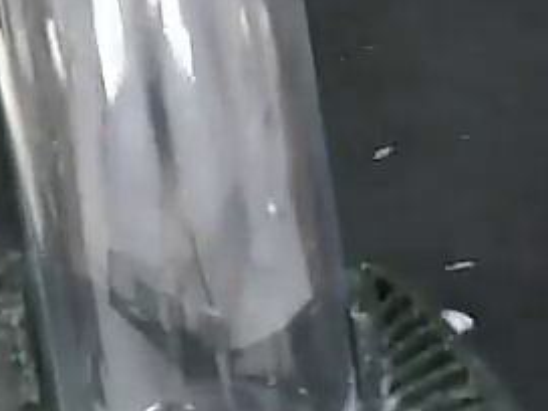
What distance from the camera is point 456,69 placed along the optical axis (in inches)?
6.55

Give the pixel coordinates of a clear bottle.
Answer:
(166, 150)

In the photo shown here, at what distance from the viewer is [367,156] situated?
170 millimetres

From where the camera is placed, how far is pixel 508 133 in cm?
17.1

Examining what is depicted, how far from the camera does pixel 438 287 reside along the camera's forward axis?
0.18 meters

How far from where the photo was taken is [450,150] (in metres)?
0.17

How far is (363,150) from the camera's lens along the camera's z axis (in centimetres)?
17.0

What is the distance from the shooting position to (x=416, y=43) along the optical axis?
0.16 m

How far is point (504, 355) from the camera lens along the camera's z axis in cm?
18.5
